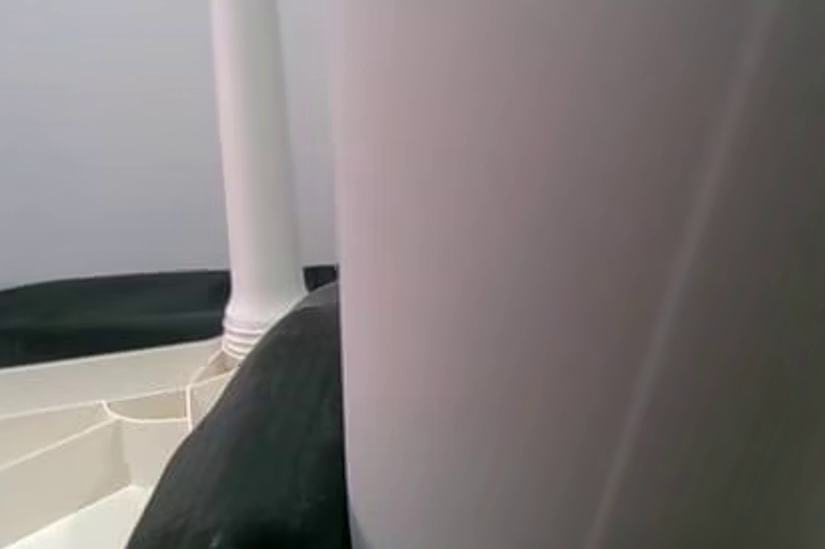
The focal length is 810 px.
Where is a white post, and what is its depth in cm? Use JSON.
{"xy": [257, 197], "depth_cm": 42.0}
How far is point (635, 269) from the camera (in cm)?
4.9
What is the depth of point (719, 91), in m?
0.044
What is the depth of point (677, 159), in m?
0.046
